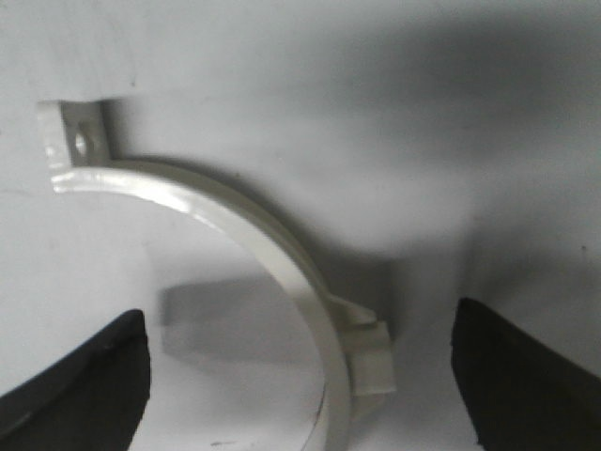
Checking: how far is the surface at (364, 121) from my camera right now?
~123 mm.
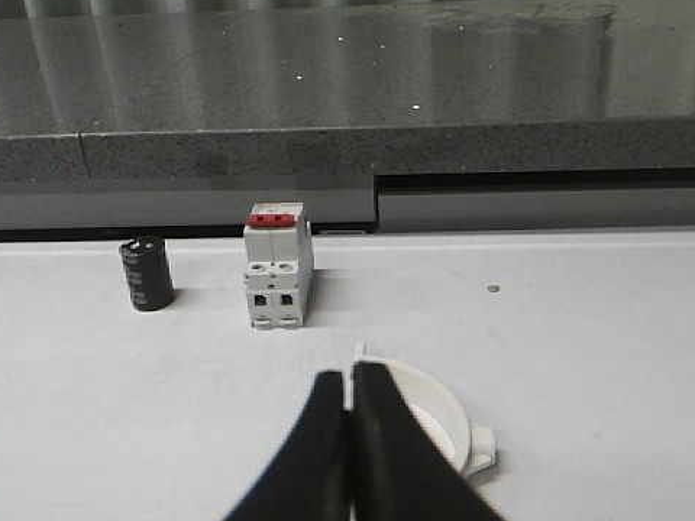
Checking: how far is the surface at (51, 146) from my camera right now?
~554 mm.
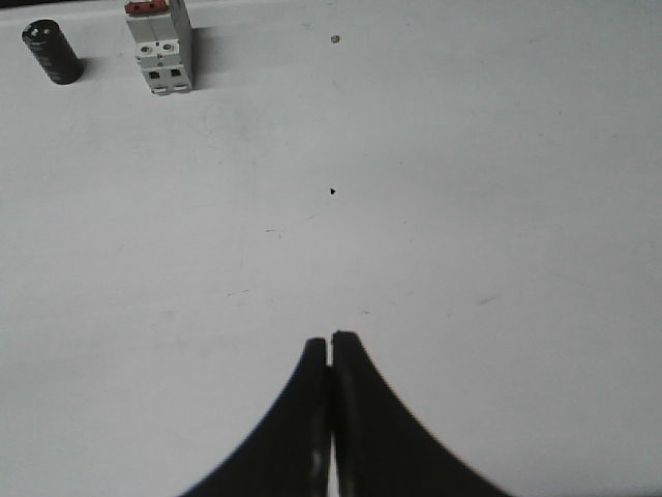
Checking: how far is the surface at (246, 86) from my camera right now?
~448 mm.
